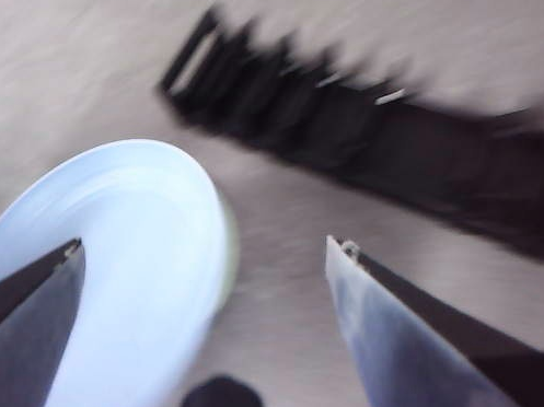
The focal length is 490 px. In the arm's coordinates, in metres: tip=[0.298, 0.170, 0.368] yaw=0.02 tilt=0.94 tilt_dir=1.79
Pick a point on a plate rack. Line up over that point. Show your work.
Plate rack: pixel (350, 137)
Where the gripper would land: (315, 390)
Offset right in the image ~ 0.058 m
Offset up in the image ~ 0.220 m
Image right, in the arm's axes = (cos(yaw), sin(yaw)) = (cos(0.02), sin(0.02)) = (1.000, 0.020)
Image up, in the arm's axes = (-sin(yaw), cos(yaw)) = (-0.020, 1.000)
Move = offset right * image right + offset up * image up = 0.058 * (1.000, 0.020) + 0.220 * (-0.020, 1.000) = (0.054, 0.221) m
New position = tip + move = (0.298, 0.170) + (0.054, 0.221) = (0.352, 0.391) m
Length of the move = sqrt(0.054**2 + 0.221**2) = 0.228 m
Already lined up (within 0.02 m)? 0.228 >= 0.02, so no
